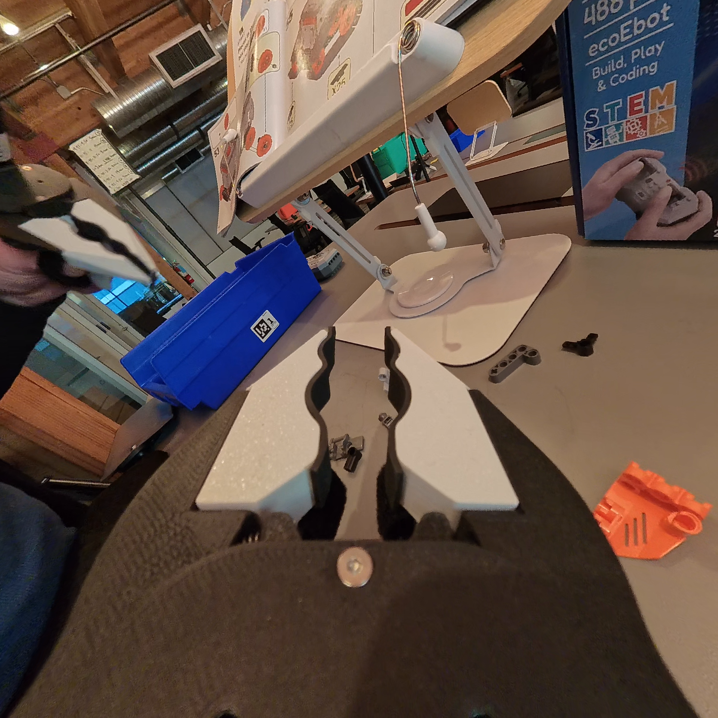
- Camera-to-pixel (x=503, y=192) range?
A. 41.3 cm B. 112.9 cm C. 68.3 cm
- A
- For the log: distance between pixel (x=321, y=309) and pixel (x=21, y=605)?
A. 76.9 cm B. 20.7 cm C. 10.8 cm D. 39.9 cm
- D
- I want to know how far pixel (x=415, y=640) is from pixel (x=503, y=192).
A. 28.2 cm B. 49.6 cm
- B
- Estimate the camera's range to pixel (x=21, y=605).
A. 21.7 cm B. 41.8 cm
- A
